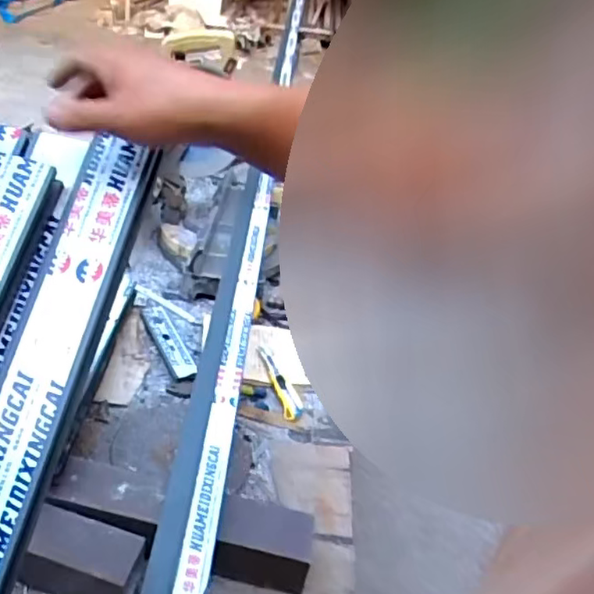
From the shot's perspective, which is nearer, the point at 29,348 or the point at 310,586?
the point at 29,348

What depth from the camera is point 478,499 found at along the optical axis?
6.201 feet

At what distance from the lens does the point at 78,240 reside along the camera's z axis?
50.1 cm

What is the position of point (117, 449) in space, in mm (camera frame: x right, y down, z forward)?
(-304, 258, 965)

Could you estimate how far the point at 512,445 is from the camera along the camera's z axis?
1.92 metres

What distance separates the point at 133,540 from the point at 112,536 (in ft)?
0.09

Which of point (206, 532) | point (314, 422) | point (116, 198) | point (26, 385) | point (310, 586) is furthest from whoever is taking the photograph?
point (314, 422)

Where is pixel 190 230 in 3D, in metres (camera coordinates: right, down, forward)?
(-0.263, -0.157, 1.436)

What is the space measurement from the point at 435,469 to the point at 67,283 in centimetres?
161.1

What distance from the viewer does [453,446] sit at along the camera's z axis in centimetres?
190.3

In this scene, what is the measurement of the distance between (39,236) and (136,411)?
624 millimetres

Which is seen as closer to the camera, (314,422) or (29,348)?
(29,348)

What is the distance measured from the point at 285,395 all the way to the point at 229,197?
59.5 cm

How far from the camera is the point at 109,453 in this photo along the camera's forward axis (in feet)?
3.13

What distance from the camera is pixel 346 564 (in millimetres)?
866

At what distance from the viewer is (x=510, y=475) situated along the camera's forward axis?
6.200ft

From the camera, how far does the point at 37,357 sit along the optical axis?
45.5 cm

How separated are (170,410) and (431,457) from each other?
105.7 centimetres

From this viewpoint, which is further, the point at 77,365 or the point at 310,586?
the point at 310,586

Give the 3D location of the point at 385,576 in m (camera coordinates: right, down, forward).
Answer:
(0.221, 0.745, 1.639)

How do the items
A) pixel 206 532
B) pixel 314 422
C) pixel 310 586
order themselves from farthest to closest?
pixel 314 422
pixel 310 586
pixel 206 532

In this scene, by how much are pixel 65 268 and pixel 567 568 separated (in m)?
0.40

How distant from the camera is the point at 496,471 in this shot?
75.25 inches
